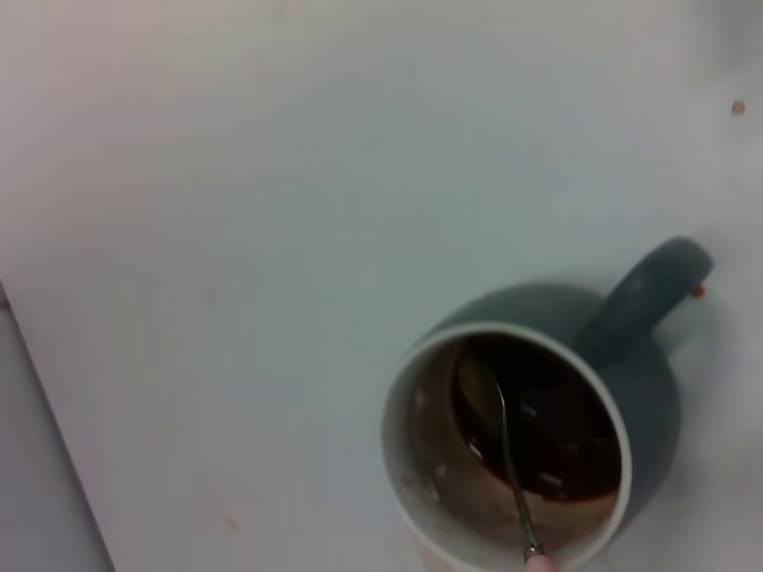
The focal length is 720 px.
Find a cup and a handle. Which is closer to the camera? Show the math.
Cup: at (454, 503), depth ~ 25.2 cm
Handle: at (676, 267), depth ~ 21.4 cm
Comparison: 21.4 < 25.2
Answer: handle
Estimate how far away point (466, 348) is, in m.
0.29
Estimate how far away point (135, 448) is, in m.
0.40
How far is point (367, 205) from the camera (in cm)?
32.2
